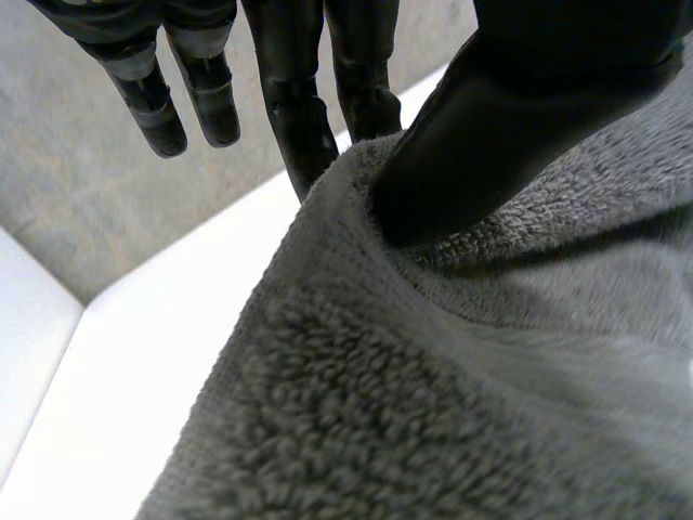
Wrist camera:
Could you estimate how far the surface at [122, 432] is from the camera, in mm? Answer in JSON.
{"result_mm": 300}
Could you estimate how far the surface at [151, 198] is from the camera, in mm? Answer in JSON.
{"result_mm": 647}
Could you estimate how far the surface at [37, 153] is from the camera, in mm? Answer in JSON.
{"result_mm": 578}
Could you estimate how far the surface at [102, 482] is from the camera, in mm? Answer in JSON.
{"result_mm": 264}
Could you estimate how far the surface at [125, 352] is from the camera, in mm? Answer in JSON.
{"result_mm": 415}
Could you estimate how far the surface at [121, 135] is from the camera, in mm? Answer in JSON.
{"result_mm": 608}
